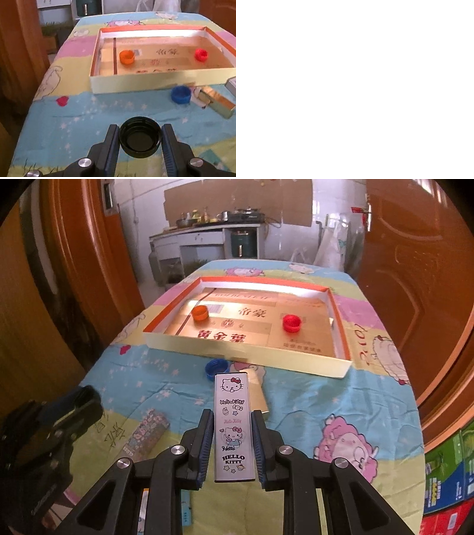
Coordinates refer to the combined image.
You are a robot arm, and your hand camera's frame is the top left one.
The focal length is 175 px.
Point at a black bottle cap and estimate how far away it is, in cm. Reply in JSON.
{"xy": [140, 141], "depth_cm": 11.9}
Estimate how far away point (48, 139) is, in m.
0.192
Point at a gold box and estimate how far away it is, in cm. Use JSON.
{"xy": [218, 102], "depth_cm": 23.4}
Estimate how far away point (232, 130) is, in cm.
20.9
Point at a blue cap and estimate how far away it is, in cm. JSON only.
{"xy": [181, 94], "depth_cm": 26.2}
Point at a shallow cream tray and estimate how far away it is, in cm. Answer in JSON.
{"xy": [171, 82], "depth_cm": 27.5}
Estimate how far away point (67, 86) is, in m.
0.281
